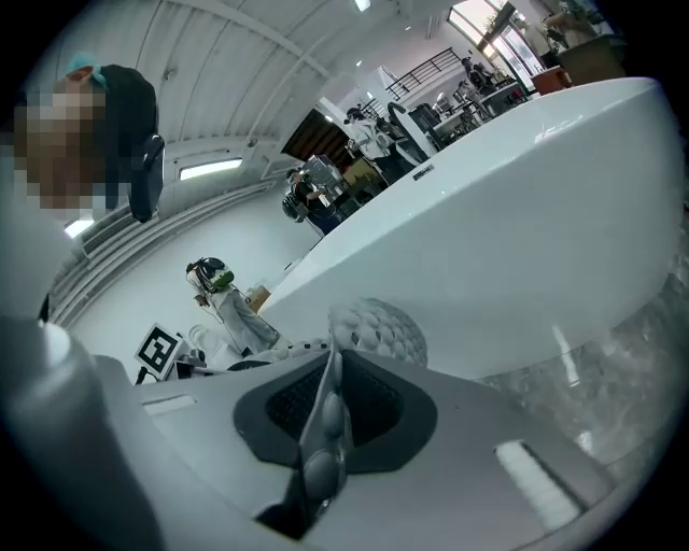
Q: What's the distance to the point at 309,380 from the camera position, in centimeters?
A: 7.7 centimeters
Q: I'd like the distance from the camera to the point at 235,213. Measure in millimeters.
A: 2959 millimeters
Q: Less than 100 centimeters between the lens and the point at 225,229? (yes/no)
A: no
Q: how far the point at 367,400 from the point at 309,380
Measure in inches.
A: 1.4 inches
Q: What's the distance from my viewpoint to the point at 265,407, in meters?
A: 0.049 meters
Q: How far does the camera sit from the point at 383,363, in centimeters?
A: 8.3 centimeters
